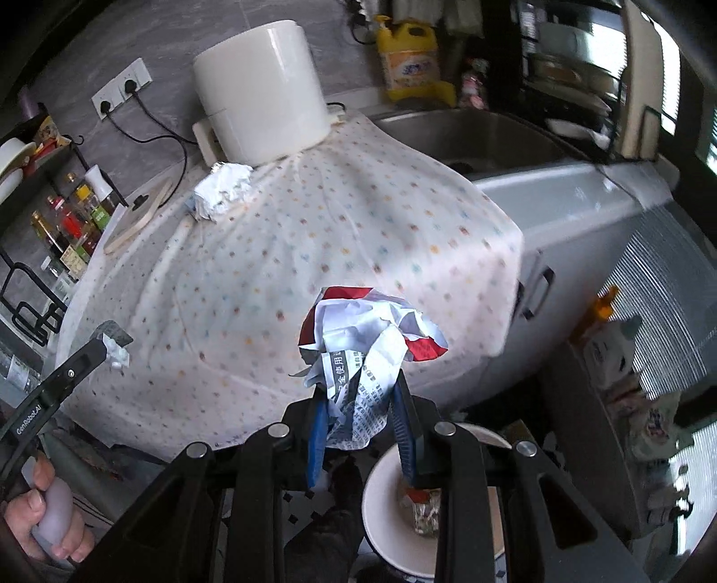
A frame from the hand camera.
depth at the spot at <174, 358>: 0.225 m
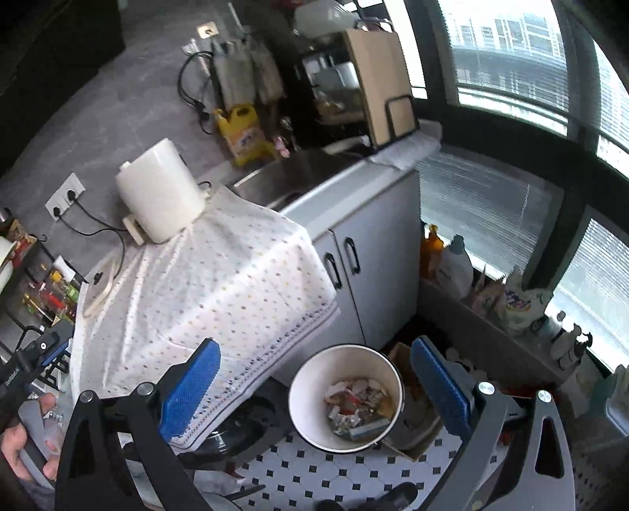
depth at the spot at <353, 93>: 0.533 m
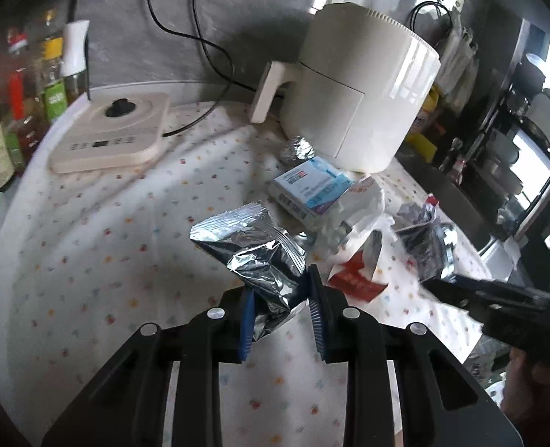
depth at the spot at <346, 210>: 0.215 m
